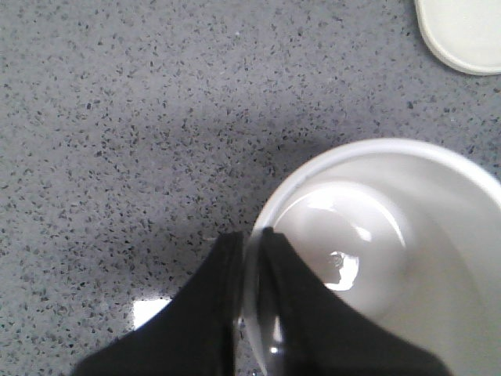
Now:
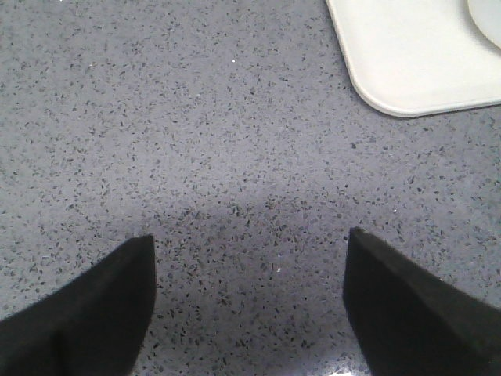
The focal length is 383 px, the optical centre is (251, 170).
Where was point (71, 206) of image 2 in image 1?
[100, 153]
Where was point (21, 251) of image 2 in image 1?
[50, 196]
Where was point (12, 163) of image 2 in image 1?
[36, 101]
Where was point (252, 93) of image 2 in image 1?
[299, 34]
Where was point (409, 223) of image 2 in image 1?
hidden
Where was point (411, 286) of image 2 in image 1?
on the gripper
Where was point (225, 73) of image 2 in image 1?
[269, 7]
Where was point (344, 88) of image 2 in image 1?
[408, 33]
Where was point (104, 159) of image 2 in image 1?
[133, 103]
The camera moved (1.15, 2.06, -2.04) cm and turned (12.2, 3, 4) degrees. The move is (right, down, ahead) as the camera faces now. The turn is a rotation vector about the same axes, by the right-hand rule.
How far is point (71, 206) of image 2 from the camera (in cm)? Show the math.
In image 1: (100, 153)
Lens distortion: small
With the camera's turn undone = (100, 153) rotated by (-12.2, -3, -4) degrees = (76, 248)
Shift in y = 248 - 206 = 42 px
Pixels from centre = 248 - 170 = 78 px
Depth = (focal length × move down - pixels from centre × move ahead) / shift = (383 × 2.06 - 78 × (-2.04)) / 42 = (788.98 - (-159.12)) / 42 = 948.1 / 42 = 22.6 cm
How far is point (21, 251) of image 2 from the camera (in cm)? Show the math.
In image 1: (50, 196)
Lens distortion: small
With the camera's turn undone = (50, 196) rotated by (-12.2, -3, -4) degrees = (20, 299)
Shift in y = 299 - 251 = 48 px
Pixels from centre = 299 - 170 = 129 px
Depth = (focal length × move down - pixels from centre × move ahead) / shift = (383 × 2.06 - 129 × (-2.04)) / 48 = (788.98 - (-263.16)) / 48 = 1052.14 / 48 = 21.9 cm
